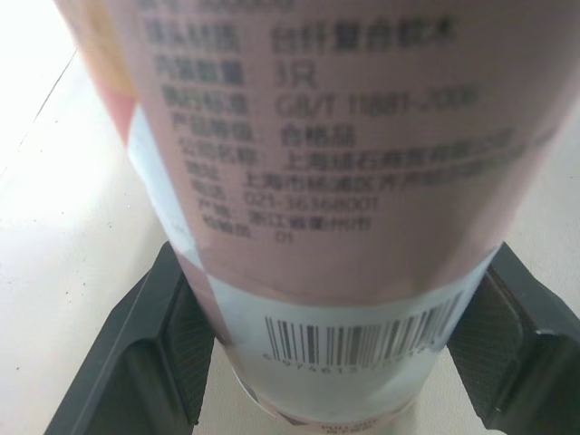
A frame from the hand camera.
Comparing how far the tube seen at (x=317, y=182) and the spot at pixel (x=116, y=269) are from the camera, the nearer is the tube seen at (x=317, y=182).
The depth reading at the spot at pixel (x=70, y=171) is 160 mm.
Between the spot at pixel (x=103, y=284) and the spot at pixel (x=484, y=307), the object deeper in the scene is the spot at pixel (x=103, y=284).
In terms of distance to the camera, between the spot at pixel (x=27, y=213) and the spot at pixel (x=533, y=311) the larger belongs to the spot at pixel (x=27, y=213).
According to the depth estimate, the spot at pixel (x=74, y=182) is 155 mm from the camera.
